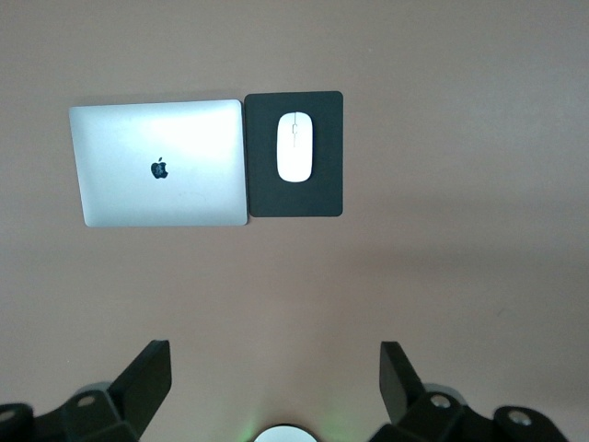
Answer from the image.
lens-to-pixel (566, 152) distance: 57.6 centimetres
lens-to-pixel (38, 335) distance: 71.0 centimetres
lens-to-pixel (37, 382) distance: 73.1 centimetres
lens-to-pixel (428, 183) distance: 60.2 centimetres
